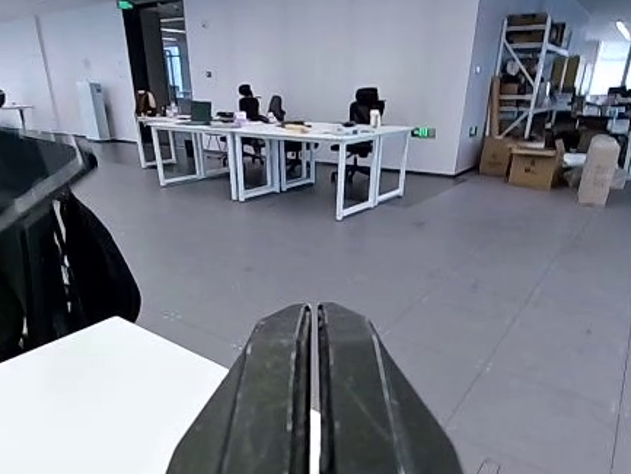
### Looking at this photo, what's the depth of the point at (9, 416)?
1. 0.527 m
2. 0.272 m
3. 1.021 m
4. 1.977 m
1

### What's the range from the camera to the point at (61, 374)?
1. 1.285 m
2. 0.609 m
2

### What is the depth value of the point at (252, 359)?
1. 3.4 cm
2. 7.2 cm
2

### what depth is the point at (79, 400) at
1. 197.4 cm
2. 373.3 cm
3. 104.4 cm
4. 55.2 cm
4

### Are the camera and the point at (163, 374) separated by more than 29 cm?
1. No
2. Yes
2

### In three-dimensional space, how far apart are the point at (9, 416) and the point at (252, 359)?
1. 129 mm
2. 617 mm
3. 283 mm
2

